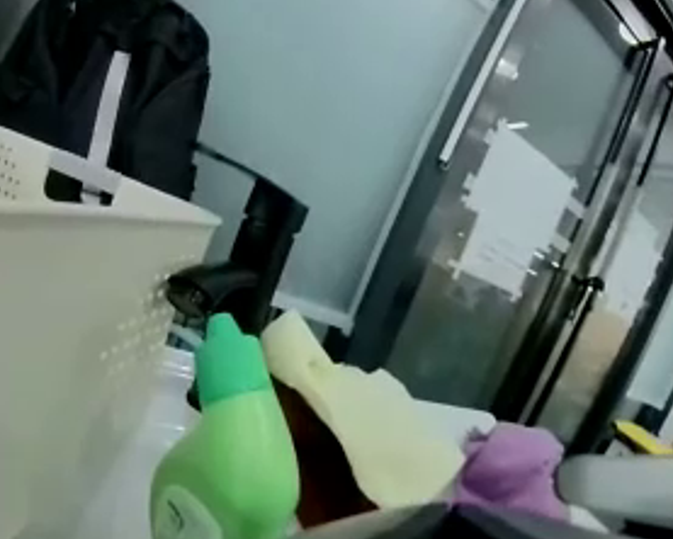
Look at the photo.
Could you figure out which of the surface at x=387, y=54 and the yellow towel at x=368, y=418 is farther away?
The surface at x=387, y=54.

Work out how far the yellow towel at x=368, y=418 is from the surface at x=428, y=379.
About 45.2 inches.

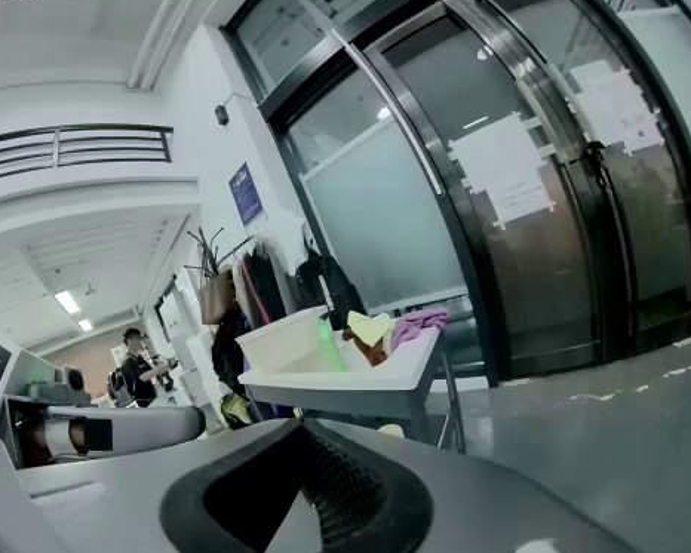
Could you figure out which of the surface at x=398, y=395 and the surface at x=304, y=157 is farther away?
The surface at x=304, y=157.

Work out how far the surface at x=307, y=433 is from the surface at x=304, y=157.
About 81.9 inches.

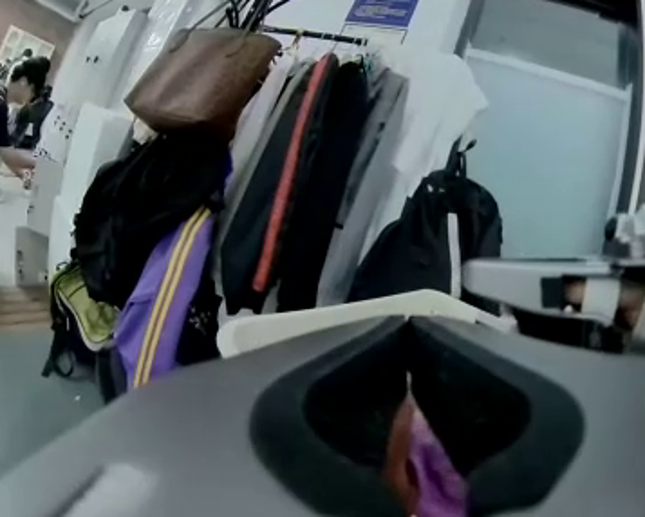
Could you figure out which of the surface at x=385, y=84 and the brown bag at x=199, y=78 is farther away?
The surface at x=385, y=84.

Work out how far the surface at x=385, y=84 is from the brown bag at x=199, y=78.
About 18.3 inches.

